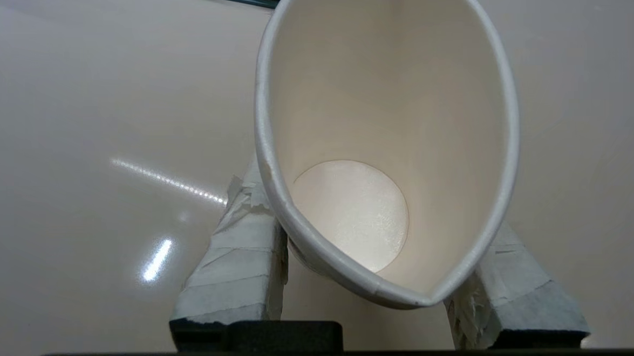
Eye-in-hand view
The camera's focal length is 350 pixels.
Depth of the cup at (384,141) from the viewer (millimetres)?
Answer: It's roughly 160 millimetres from the lens.
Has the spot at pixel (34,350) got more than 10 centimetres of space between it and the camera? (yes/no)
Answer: yes
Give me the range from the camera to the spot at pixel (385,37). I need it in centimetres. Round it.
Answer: Roughly 12 centimetres.
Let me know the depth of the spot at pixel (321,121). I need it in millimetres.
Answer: Roughly 151 millimetres from the viewpoint.
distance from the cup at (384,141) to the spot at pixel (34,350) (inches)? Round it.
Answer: Looks like 8 inches.
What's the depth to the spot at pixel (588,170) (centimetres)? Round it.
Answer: That's 22 centimetres.
